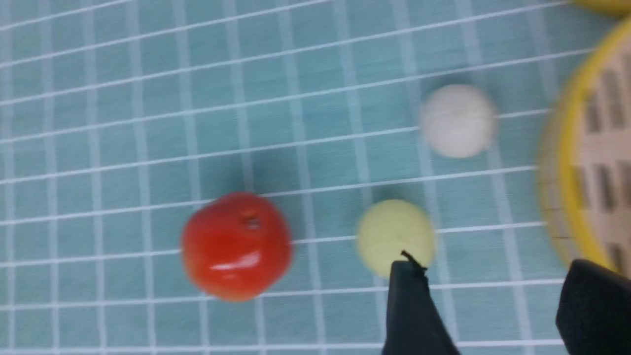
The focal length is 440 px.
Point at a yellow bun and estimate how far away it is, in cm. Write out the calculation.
Pixel: (395, 230)
Edge pixels: (357, 247), (431, 226)
Size in the image = sqrt((431 - 357)**2 + (247 - 226)**2) = 77 px
Real size ~ 5.4 cm
Distance = focal length * real size / size in the image = 440 * 5.4 / 77 = 30.9 cm
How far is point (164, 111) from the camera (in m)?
0.392
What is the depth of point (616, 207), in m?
0.273
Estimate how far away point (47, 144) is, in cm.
41.5
